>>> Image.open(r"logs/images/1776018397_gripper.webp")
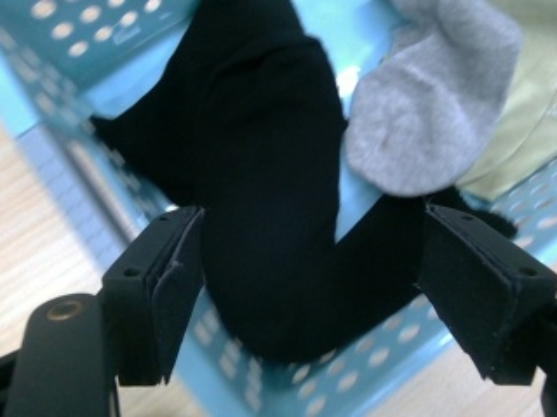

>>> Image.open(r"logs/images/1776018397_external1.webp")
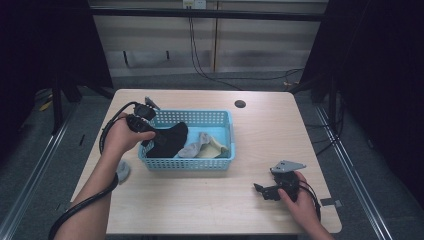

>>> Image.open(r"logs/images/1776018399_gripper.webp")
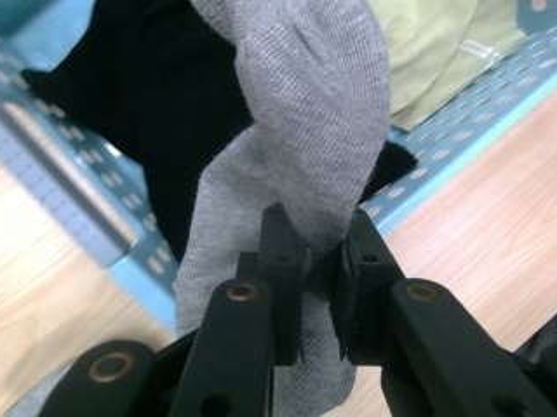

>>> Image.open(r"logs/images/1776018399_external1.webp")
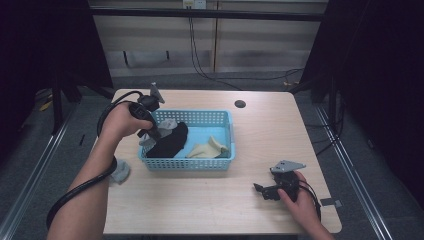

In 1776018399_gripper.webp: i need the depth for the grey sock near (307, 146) ~86 mm
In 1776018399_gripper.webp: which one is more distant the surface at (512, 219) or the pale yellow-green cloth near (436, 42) the surface at (512, 219)
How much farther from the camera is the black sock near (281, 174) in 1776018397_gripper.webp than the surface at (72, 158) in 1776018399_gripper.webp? 35 mm
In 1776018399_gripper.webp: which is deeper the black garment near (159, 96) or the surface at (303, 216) the black garment near (159, 96)
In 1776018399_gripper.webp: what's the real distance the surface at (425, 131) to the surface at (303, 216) ~164 mm
